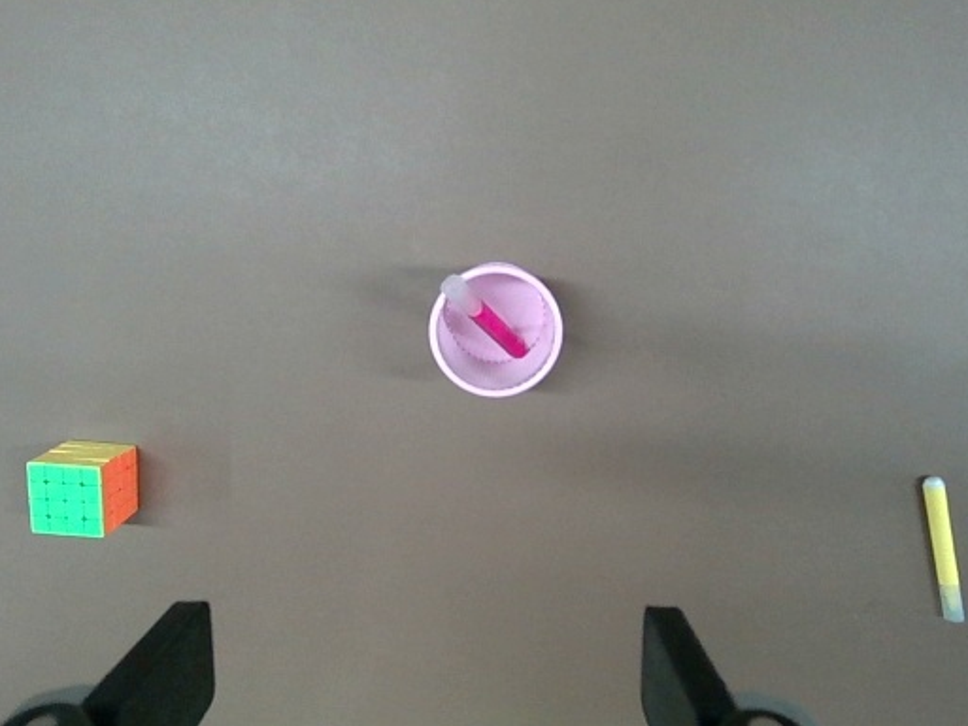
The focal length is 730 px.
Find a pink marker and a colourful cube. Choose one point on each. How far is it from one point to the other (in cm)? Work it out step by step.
Pink marker: at (457, 291), depth: about 48.1 cm
Colourful cube: at (80, 483), depth: about 56.5 cm
Difference in the image plane: about 32.6 cm
Depth difference = 56.5 - 48.1 = 8.4 cm
Total distance = sqrt(difference in the image plane^2 + depth difference^2) = sqrt(32.6^2 + 8.4^2) = 33.7 cm
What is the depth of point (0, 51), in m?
0.559
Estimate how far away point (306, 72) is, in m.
0.556
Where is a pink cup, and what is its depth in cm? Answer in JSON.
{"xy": [474, 351], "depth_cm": 59.0}
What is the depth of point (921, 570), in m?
0.624
